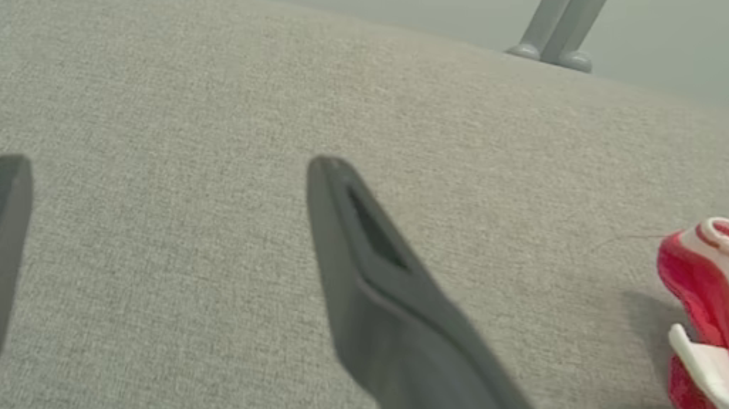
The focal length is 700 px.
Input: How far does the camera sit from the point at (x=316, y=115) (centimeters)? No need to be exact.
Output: Depth: 36 cm.
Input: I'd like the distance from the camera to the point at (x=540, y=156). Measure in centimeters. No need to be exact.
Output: That's 40 cm.
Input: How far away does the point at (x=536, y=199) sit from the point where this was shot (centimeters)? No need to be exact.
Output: 37 cm.
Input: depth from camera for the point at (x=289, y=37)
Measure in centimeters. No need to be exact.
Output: Maybe 42 cm.
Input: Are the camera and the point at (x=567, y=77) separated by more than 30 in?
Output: No
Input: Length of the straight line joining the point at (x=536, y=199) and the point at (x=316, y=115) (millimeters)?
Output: Looks like 110 mm.
